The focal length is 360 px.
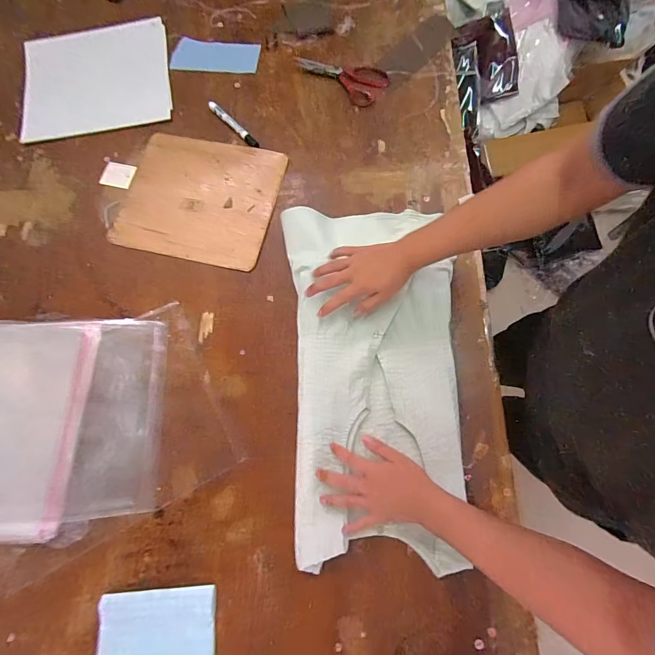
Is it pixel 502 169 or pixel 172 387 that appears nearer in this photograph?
pixel 172 387

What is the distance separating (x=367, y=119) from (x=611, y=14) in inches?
43.46

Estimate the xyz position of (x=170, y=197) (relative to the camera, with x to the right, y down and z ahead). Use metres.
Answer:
(-0.288, -0.247, 0.700)

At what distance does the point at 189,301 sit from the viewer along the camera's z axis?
2.156 feet

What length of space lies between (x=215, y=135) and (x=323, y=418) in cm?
59.0

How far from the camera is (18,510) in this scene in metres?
0.574

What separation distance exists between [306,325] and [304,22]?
2.192 ft

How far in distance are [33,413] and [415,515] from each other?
1.957ft

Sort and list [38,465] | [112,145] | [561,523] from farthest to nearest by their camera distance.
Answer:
[112,145]
[561,523]
[38,465]

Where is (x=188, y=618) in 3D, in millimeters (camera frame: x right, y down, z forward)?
(-186, 401, 538)

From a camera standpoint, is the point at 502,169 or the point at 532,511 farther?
the point at 502,169

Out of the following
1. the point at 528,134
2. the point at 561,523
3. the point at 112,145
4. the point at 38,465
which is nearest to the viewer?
the point at 38,465

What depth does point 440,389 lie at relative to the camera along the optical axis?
0.551m

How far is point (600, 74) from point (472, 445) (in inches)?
55.34

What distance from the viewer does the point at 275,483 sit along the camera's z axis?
22.87 inches

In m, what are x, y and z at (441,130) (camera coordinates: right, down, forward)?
(0.231, -0.393, 0.678)

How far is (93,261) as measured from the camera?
0.694 meters

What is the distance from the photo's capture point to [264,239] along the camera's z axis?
2.194ft

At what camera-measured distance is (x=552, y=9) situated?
1.058 m

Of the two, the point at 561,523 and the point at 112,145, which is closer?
the point at 561,523

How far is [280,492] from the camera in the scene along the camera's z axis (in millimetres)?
579

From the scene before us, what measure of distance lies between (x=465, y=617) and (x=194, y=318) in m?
0.612

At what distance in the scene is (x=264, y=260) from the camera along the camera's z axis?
661mm
